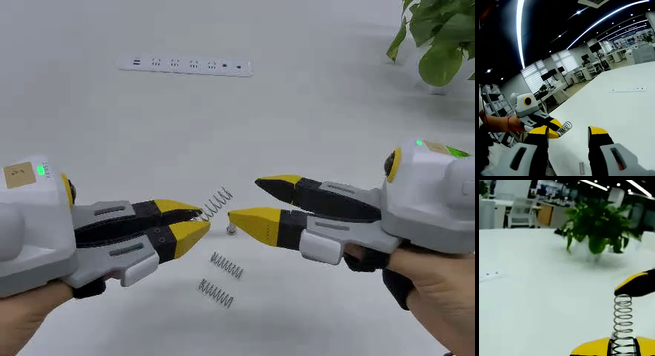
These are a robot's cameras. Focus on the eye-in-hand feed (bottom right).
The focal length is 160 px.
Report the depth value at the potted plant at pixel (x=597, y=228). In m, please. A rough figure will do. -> 0.67 metres
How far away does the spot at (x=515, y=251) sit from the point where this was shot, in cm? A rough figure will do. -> 73 centimetres
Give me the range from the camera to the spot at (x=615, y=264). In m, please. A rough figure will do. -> 0.83 metres
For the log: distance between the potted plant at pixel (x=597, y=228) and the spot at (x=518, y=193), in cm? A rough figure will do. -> 541 centimetres
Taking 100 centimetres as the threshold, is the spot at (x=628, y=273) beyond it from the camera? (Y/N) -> N
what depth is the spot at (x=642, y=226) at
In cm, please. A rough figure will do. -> 518 centimetres
